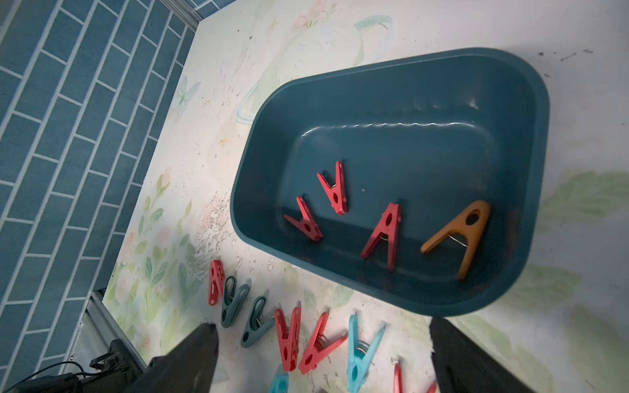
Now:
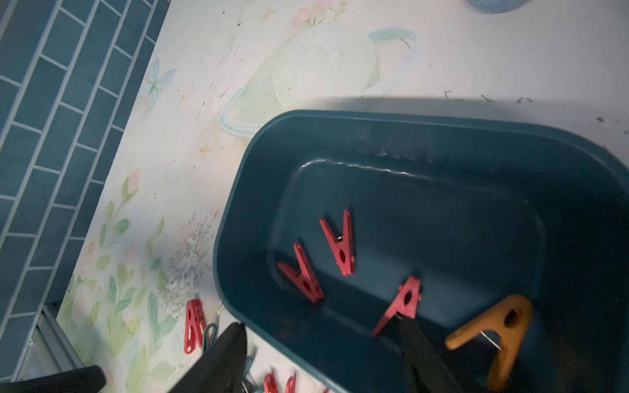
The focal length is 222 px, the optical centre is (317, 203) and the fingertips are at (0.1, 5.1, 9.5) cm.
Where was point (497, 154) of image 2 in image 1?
[447, 84]
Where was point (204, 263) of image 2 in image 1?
[225, 230]
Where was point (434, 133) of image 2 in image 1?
[399, 75]
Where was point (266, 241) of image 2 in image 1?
[274, 201]
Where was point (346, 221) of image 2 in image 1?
[338, 171]
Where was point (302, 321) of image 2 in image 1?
[305, 257]
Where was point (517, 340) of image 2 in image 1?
[476, 233]
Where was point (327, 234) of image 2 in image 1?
[323, 184]
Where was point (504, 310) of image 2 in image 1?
[466, 212]
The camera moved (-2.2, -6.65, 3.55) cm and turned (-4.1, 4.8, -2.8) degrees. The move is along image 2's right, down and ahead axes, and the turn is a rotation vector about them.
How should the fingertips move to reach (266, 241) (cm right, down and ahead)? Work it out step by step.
Same point in image 1: (274, 201)
Lens distortion: small
Corrected for the turn = (274, 201) rotated by (4.1, -4.8, 2.8) degrees = (255, 182)
Parallax in y = 182 - 241 = -59 px
Pixels from centre = 182 - 203 = -21 px
Depth = (focal length * move down - pixels from centre * move ahead) / parallax = (222 * (-6.65) - (-21) * 3.55) / (-59) = (-1476.3 - (-74.55)) / (-59) = -1401.75 / (-59) = 23.8 cm
Right of the camera ~ -5.5 cm
Down from the camera ~ 3.9 cm
From the fingertips = (right, down, depth) - fingertips = (-5.5, 3.9, 23.8) - (0.1, 5.1, 9.5) = (-5.6, -1.2, 14.3) cm
Would the fingertips close on that exact spot? no
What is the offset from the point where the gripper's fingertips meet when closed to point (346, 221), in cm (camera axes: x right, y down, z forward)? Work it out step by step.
Same point in image 1: (338, 171)
Lens distortion: small
Corrected for the turn = (338, 171) rotated by (4.1, -4.8, 2.8) degrees = (321, 155)
Parallax in y = 155 - 221 = -66 px
Pixels from centre = 155 - 203 = -48 px
Depth = (focal length * move down - pixels from centre * move ahead) / parallax = (222 * (-6.65) - (-48) * 3.55) / (-66) = (-1476.3 - (-170.4)) / (-66) = -1305.9 / (-66) = 19.8 cm
Right of the camera = (x - centre x) * depth / focal length = (346 - 317) * 19.8 / 222 = 2.6 cm
Down from the camera = (y - centre y) * depth / focal length = (221 - 203) * 19.8 / 222 = 1.6 cm
From the fingertips = (right, down, depth) - fingertips = (2.6, 1.6, 19.8) - (0.1, 5.1, 9.5) = (2.5, -3.5, 10.3) cm
Would the fingertips close on that exact spot? no
